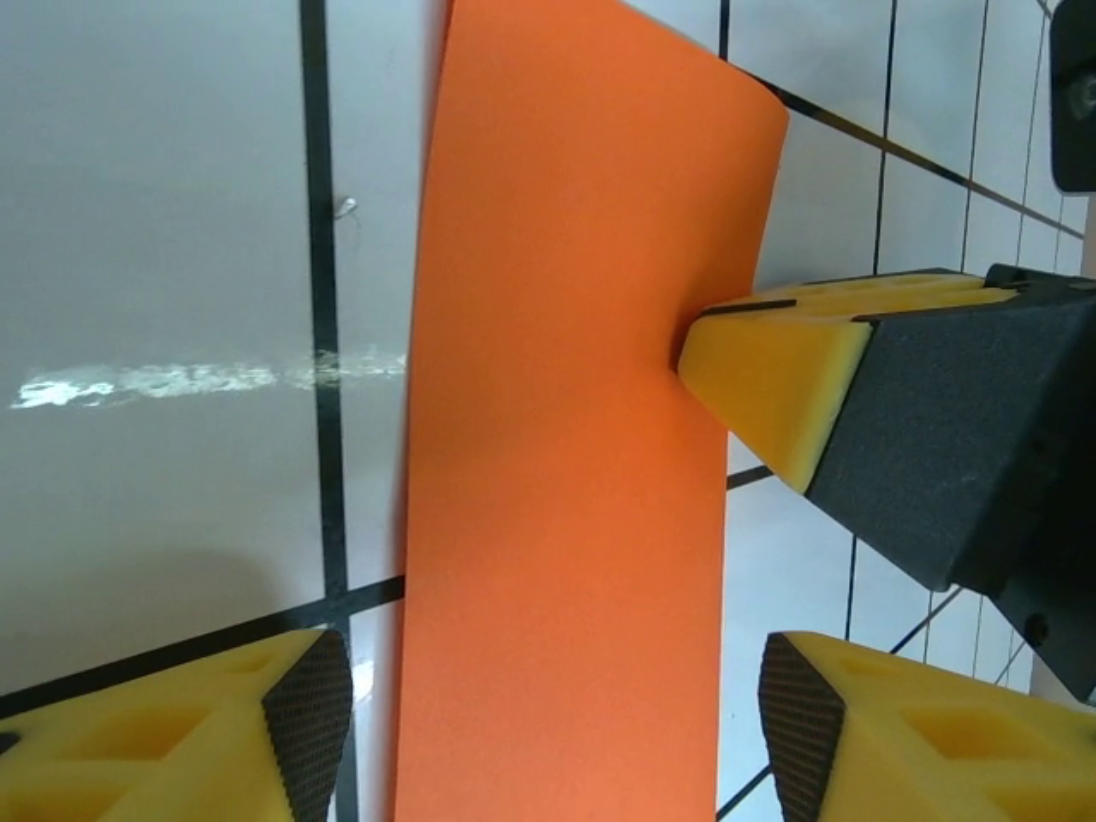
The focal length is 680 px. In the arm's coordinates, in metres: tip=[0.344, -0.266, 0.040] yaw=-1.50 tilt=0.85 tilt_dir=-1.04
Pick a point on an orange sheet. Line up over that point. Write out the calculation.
Orange sheet: at (603, 172)
Spot straight below the gripper: (430, 603)
Error right in the picture ≈ 0.041 m
Error up in the picture ≈ 0.076 m
Picture right, in the arm's axes = (cos(yaw), sin(yaw)) = (cos(-1.50), sin(-1.50)) = (0.071, -0.997)
Picture up, in the arm's axes = (-sin(yaw), cos(yaw)) = (0.997, 0.071)
Move = error right * picture right + error up * picture up = 0.041 * (0.071, -0.997) + 0.076 * (0.997, 0.071) = (0.079, -0.035) m
Goal = tip + move = (0.344, -0.266) + (0.079, -0.035) = (0.423, -0.301) m
Length of the move = sqrt(0.079^2 + (-0.035)^2) = 0.086 m
Lined up to begin with (within 0.02 m)? 0.086 >= 0.02, so no
